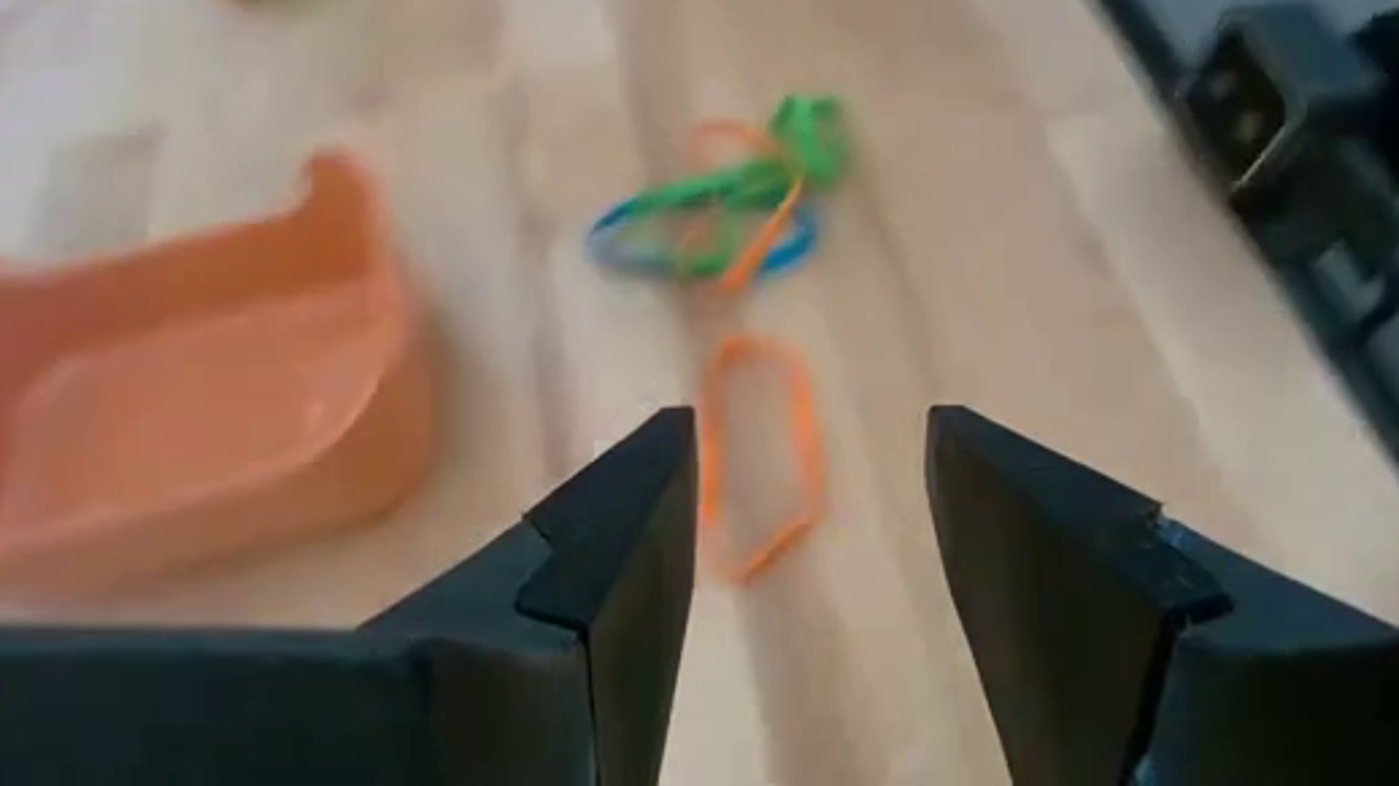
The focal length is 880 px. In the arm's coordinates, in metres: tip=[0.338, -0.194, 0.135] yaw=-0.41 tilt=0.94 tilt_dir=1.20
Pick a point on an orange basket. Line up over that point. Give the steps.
Orange basket: at (174, 409)
Going straight down, the gripper lands at: (801, 681)
Error right in the picture ≈ -0.199 m
Error up in the picture ≈ 0.084 m
Picture right, in the arm's axes = (cos(yaw), sin(yaw)) = (cos(-0.41), sin(-0.41)) = (0.917, -0.399)
Picture up, in the arm's axes = (-sin(yaw), cos(yaw)) = (0.399, 0.917)
Move = error right · picture right + error up · picture up = -0.199 · (0.917, -0.399) + 0.084 · (0.399, 0.917) = (-0.149, 0.156) m
Goal = tip + move = (0.338, -0.194) + (-0.149, 0.156) = (0.189, -0.038) m
Length of the move = √((-0.149)² + 0.156²) = 0.216 m
Lined up before the move (within 0.02 m)? 0.216 ≥ 0.02, so no
